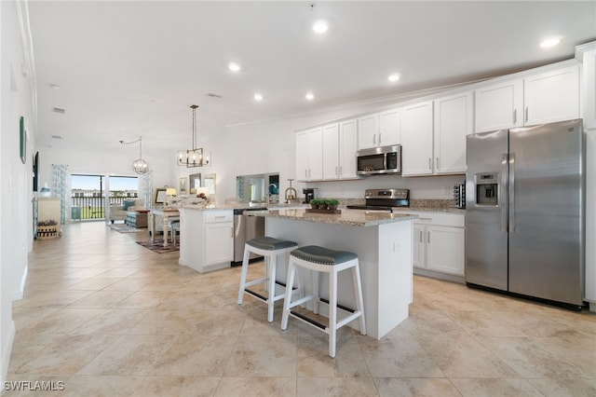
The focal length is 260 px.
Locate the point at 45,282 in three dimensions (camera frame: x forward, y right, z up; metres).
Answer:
(3.15, -3.04, -1.01)

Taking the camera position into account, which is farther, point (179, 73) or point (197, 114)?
point (197, 114)

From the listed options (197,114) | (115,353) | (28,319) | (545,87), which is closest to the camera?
(115,353)

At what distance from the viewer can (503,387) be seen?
1490 millimetres

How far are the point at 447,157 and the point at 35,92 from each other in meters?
6.47

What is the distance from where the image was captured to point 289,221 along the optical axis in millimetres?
2645

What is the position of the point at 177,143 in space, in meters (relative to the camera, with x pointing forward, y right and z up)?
(9.08, -4.17, 1.89)

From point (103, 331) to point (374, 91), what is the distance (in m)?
4.43

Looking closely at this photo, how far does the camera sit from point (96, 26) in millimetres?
2588

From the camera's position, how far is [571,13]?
7.53 feet

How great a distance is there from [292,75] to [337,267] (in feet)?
9.54

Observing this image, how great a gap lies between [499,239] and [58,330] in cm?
417

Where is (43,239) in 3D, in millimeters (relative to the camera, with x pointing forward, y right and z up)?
(6199, -6018, -957)

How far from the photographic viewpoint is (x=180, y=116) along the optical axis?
592 cm

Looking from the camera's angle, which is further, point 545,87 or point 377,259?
point 545,87

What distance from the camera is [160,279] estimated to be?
336 centimetres

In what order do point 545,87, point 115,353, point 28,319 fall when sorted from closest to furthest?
1. point 115,353
2. point 28,319
3. point 545,87

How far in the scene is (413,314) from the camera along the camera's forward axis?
2387 millimetres

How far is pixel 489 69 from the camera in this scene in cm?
332

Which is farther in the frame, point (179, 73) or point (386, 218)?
point (179, 73)

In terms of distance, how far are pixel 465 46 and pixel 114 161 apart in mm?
11659

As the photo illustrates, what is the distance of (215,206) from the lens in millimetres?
3893

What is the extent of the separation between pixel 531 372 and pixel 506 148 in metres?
2.12
